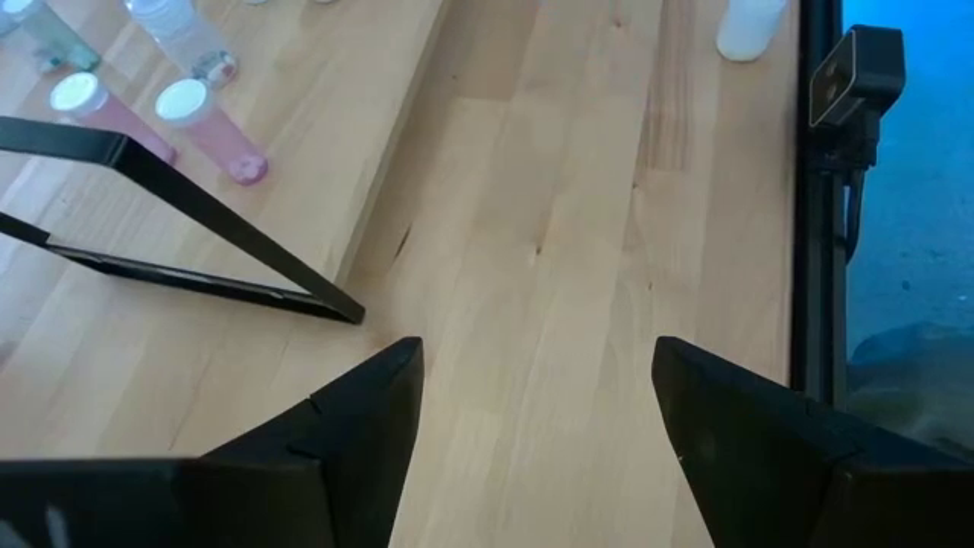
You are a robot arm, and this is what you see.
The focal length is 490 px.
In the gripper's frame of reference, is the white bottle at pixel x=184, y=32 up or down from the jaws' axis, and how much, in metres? Up 0.096 m
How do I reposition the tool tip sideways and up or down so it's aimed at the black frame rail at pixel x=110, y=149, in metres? Left 0.120 m / up 0.042 m
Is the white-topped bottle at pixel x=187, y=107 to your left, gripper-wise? Yes
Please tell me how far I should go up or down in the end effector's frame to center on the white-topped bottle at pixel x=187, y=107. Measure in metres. Up 0.053 m
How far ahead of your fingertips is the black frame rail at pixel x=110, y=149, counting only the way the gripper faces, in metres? 0.048 m
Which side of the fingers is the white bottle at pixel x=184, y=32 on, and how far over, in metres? Left 0.203 m
